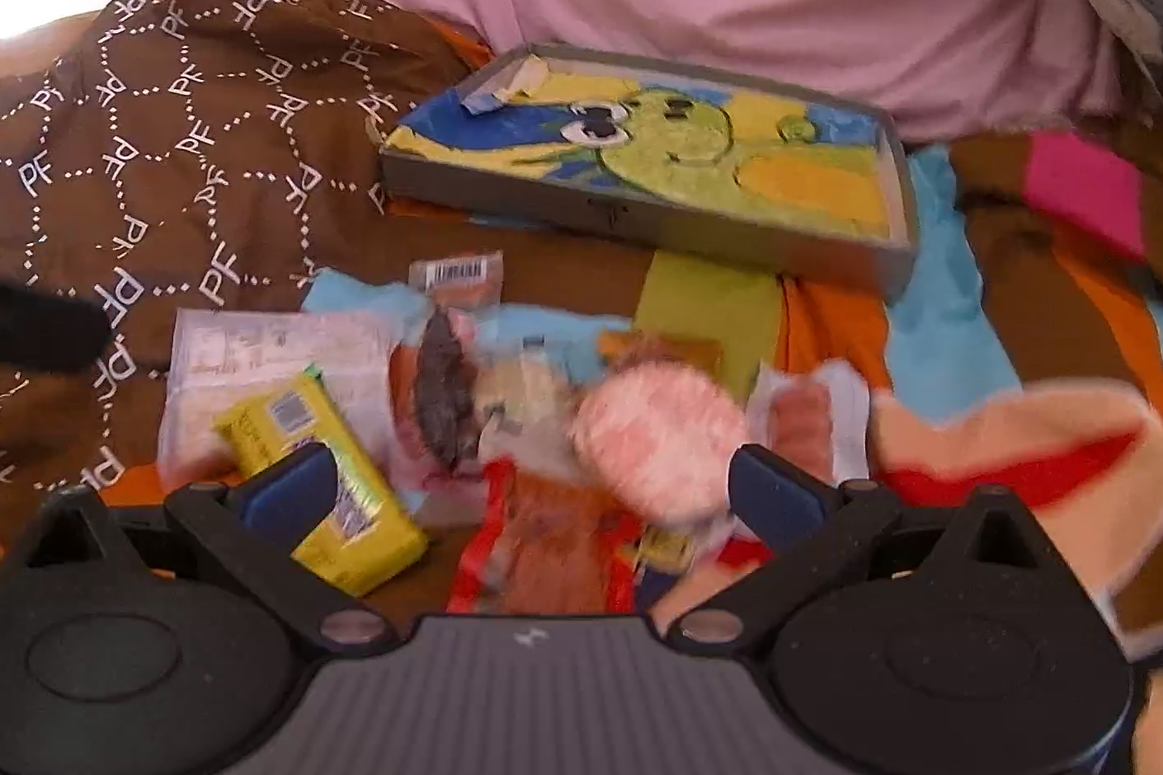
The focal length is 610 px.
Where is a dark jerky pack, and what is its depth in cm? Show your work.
Location: (445, 389)
Opposite edges: (413, 392), (472, 388)
Size in pixels = √((472 − 413)² + (392 − 388)²) = 59 px
Physical size ≈ 2.9 cm
Depth = focal length × physical size ÷ size in pixels = 610 × 2.9 ÷ 59 = 30.0 cm
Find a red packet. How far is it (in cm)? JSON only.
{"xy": [553, 542], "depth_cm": 21.3}
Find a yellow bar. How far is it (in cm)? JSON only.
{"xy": [383, 544], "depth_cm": 22.0}
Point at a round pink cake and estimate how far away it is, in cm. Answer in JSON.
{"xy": [660, 447], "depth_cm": 24.2}
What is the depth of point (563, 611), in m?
0.191
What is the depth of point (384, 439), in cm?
27.6
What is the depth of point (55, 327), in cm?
10.1
